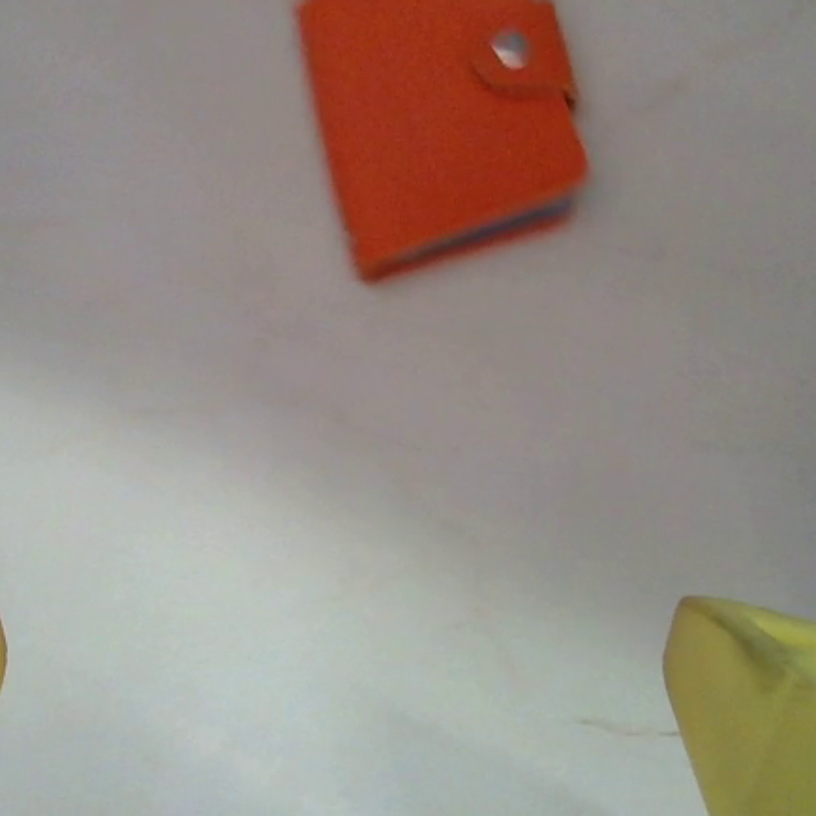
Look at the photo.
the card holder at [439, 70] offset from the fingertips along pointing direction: 16.8 cm
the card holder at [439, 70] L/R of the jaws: Right
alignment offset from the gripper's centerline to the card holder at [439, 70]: Right by 3.1 cm; up by 5.2 cm
